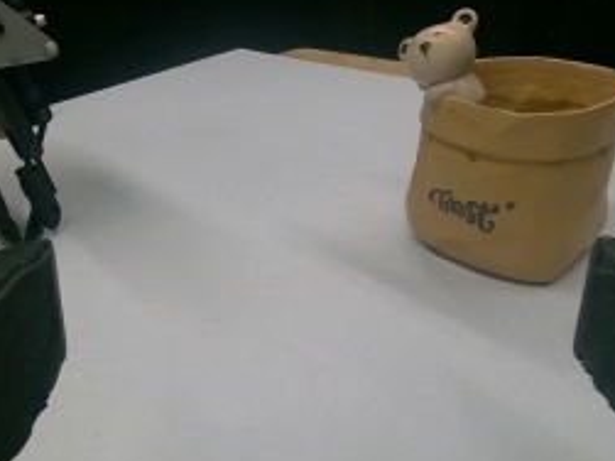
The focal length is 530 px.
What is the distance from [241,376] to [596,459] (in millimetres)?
118

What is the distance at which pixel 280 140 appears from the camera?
410mm

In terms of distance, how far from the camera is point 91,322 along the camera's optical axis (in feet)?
0.788

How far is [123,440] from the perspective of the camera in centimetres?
18.2

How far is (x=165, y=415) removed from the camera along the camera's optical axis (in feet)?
0.624

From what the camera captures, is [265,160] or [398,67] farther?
[398,67]

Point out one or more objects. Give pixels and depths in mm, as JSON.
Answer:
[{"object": "tan bear-trimmed pot", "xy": [520, 158], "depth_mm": 205}]

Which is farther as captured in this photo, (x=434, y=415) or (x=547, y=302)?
(x=547, y=302)

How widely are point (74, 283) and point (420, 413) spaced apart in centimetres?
18.4

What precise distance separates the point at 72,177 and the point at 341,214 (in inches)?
8.47

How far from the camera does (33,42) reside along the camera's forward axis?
0.907ft

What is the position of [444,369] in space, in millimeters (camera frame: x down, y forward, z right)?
(50, 199, 50)

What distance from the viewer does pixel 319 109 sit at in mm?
464

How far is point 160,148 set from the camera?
0.422 meters

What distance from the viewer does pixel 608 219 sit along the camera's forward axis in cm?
27.5

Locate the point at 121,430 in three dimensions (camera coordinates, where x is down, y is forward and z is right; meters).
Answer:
(0.071, 0.186, -0.066)

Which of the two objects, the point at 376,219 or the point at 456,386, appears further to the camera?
the point at 376,219

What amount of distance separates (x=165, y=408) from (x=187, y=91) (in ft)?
1.393
